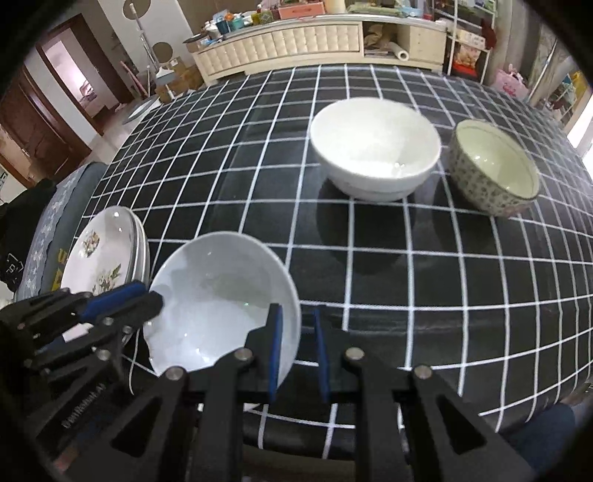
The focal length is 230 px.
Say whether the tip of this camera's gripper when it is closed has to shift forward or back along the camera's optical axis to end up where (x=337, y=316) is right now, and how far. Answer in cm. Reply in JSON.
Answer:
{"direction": "forward", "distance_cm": 3.1}

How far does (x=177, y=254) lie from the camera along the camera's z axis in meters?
0.141

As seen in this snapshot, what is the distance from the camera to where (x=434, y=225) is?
0.568ft

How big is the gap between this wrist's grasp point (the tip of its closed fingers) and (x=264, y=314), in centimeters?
3.5

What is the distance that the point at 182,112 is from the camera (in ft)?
1.158

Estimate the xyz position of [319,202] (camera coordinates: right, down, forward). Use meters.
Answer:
(0.021, -0.045, 0.203)

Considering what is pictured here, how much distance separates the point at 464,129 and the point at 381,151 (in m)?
0.095

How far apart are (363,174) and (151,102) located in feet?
5.555

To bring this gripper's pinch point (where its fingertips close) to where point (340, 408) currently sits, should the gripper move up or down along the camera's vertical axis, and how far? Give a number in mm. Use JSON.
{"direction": "down", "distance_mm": 75}

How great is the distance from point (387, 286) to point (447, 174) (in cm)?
14.2

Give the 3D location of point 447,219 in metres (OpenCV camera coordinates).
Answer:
(0.138, -0.030, 0.172)

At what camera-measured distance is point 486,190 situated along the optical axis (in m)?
0.129

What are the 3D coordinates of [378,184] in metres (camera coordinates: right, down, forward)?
(0.055, -0.046, 0.141)

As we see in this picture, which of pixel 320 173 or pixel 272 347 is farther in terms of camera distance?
pixel 320 173

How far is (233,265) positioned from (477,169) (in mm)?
200

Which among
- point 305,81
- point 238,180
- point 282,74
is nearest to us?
point 238,180

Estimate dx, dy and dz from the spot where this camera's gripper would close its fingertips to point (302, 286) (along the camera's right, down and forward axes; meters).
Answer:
(0.003, -0.010, 0.046)

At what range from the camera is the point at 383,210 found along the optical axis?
188 mm

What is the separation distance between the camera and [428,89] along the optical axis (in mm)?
260

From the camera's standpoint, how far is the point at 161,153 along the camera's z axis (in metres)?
0.300

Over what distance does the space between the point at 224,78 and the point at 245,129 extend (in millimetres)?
1621

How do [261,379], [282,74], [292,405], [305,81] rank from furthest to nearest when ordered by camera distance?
[282,74] → [305,81] → [292,405] → [261,379]

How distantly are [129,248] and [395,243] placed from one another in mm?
264

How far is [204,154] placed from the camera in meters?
0.269

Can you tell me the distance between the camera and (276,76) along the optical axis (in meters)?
0.337

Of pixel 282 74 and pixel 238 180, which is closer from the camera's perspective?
pixel 238 180
